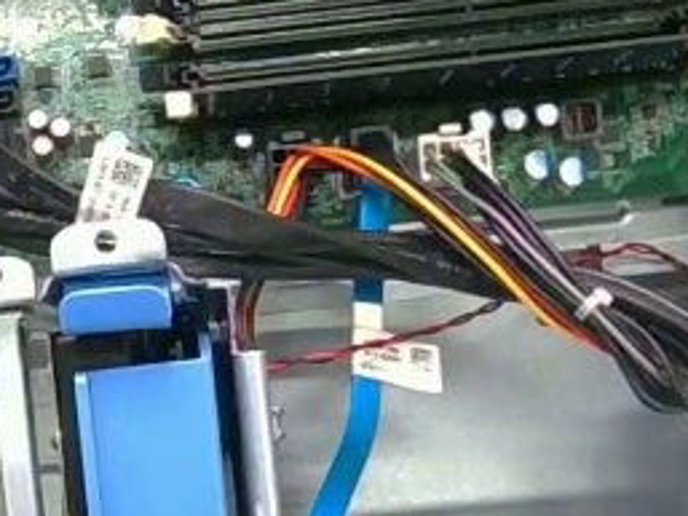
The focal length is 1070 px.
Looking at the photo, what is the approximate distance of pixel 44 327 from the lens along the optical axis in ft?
0.532

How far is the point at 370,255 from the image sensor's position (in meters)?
0.252

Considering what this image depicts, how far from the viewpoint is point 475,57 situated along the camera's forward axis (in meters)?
0.300

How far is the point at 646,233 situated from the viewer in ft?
1.064

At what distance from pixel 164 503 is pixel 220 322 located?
0.032m

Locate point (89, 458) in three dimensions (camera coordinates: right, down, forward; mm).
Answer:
(-38, 30, 156)

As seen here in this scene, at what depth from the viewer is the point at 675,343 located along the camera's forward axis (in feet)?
0.836

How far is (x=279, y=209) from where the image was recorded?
26.4 centimetres

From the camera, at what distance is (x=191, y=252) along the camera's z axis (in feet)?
0.789

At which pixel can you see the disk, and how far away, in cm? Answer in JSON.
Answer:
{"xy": [137, 431], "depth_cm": 15.7}

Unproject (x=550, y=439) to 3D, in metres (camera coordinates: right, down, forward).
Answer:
(0.061, 0.055, 0.328)

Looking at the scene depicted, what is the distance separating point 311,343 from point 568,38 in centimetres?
10.9

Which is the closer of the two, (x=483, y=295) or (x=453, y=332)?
(x=483, y=295)

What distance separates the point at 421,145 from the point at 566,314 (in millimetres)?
63

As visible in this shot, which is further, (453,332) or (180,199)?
(453,332)

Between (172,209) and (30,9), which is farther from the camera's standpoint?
(30,9)

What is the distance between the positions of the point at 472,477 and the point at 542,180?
89mm

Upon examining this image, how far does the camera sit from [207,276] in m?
0.245
